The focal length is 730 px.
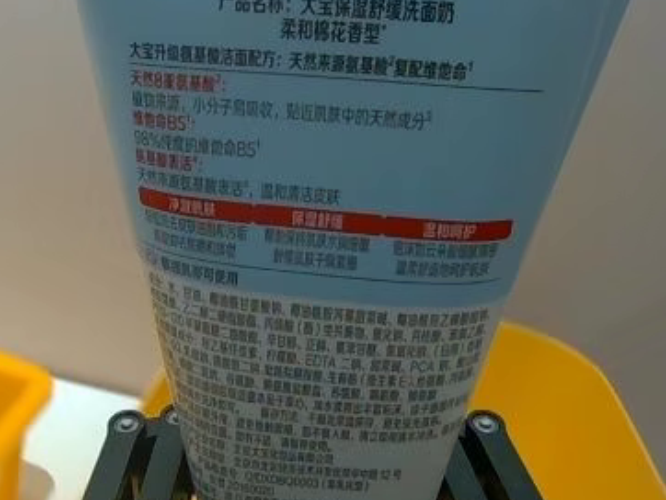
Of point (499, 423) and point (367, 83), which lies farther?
point (499, 423)

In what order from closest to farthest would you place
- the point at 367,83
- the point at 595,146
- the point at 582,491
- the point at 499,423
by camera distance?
the point at 367,83, the point at 499,423, the point at 582,491, the point at 595,146

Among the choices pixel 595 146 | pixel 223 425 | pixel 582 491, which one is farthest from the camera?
pixel 595 146

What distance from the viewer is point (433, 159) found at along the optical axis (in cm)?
8.9

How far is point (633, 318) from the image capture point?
0.440 metres

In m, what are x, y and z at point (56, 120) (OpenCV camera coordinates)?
(-0.155, -0.073, 0.390)

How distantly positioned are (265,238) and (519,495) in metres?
0.078

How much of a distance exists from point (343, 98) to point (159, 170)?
0.085 ft

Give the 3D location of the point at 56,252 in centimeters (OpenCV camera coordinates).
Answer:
(-16.7, 0.2, 42.1)

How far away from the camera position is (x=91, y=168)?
1.315 feet

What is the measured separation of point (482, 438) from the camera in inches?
5.98

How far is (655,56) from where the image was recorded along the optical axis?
38.1 centimetres

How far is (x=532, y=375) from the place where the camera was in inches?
16.51

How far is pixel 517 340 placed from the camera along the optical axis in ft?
1.371

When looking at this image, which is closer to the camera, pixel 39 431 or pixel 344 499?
pixel 344 499

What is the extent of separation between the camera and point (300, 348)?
0.106 metres

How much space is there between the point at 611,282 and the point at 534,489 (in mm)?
313

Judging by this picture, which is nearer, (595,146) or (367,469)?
(367,469)

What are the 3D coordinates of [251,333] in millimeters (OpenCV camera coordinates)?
(-12, 12, 105)

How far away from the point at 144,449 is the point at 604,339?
1.173 feet

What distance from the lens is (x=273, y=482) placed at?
123 millimetres

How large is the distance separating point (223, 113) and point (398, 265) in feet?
0.102

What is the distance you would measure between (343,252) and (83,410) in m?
0.377
